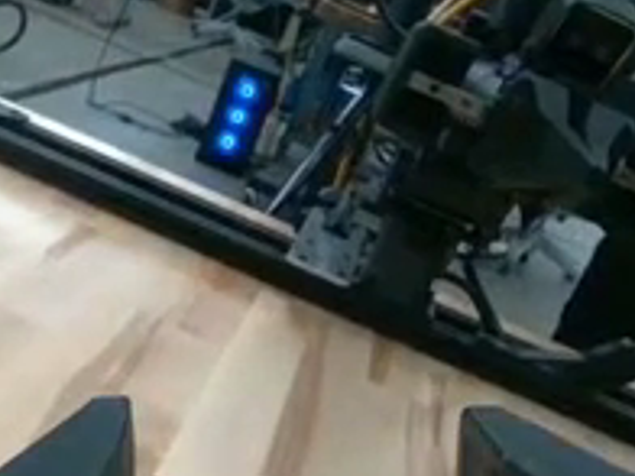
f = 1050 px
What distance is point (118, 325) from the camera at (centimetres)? The depth is 58.1 centimetres.
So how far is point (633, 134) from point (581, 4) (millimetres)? Best guess: 88 millimetres.
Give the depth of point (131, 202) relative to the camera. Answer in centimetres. Its depth is about 76.1 centimetres.
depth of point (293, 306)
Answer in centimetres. It's 73.8 centimetres away.
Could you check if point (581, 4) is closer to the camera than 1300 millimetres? Yes.
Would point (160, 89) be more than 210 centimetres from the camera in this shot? Yes.
